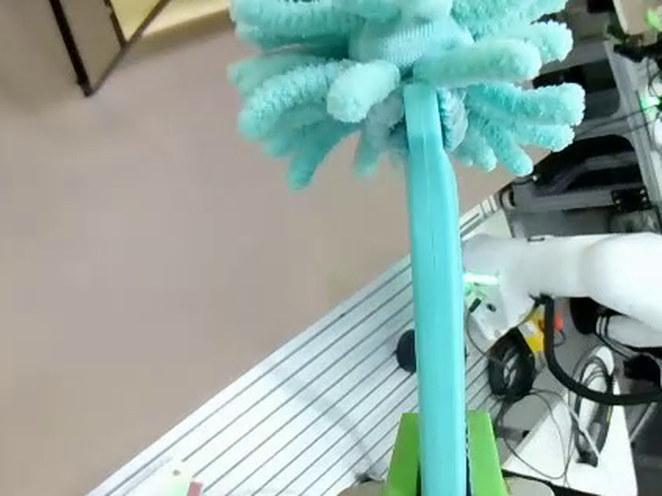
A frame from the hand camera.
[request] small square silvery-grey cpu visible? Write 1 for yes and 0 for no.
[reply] 0
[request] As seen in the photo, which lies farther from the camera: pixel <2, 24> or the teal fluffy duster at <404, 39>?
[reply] Pixel <2, 24>.
